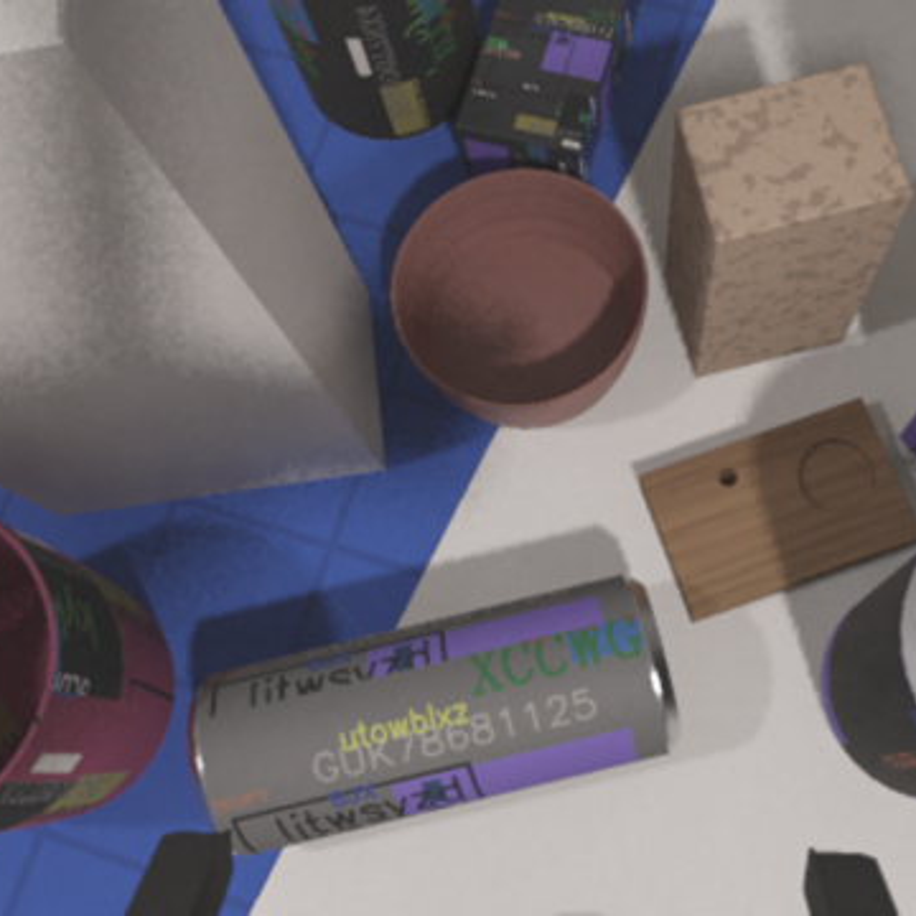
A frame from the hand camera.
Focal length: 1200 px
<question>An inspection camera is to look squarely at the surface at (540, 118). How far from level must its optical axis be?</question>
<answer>90°</answer>
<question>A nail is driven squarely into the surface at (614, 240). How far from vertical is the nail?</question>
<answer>83°</answer>
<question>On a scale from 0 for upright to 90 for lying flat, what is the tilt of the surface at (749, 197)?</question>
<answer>90°</answer>
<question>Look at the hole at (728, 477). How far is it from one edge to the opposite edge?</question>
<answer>0.006 meters</answer>
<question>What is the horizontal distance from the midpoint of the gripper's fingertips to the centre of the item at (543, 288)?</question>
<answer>0.159 meters</answer>
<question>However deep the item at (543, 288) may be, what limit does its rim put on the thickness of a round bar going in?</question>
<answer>0.077 meters</answer>
